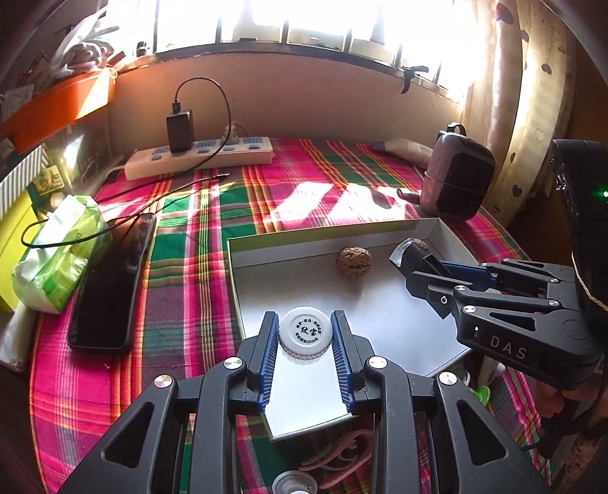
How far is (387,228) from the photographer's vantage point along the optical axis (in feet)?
0.749

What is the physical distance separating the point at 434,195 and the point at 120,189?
0.478 m

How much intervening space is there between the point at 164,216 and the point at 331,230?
194 mm

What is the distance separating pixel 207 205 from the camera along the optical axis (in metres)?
0.264

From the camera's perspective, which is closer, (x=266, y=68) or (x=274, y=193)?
(x=274, y=193)

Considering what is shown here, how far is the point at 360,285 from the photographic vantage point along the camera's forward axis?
8.15 inches

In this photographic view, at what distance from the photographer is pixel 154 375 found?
12.7 cm

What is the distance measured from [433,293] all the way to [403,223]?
11.6cm

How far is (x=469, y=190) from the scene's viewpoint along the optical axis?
27.0 centimetres

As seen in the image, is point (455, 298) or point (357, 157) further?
point (357, 157)

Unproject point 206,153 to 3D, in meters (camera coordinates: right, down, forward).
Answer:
(-0.151, -0.163, 0.316)

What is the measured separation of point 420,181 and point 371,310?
33.8 centimetres

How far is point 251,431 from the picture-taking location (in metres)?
0.116

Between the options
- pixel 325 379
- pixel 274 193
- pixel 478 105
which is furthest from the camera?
pixel 478 105

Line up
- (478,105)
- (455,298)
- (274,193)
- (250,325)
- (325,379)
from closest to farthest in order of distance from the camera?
(455,298), (325,379), (250,325), (274,193), (478,105)

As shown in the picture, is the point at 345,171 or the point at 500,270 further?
the point at 345,171

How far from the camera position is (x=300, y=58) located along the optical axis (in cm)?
35.5

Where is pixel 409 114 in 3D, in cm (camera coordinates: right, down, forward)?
(27.4, -37.6, 48.2)

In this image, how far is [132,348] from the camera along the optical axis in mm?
136

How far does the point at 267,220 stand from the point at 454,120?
2.193 feet

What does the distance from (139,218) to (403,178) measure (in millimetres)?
434

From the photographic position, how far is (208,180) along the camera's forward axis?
30.5 centimetres

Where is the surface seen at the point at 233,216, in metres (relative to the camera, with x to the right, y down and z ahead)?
(-0.079, -0.048, 0.252)
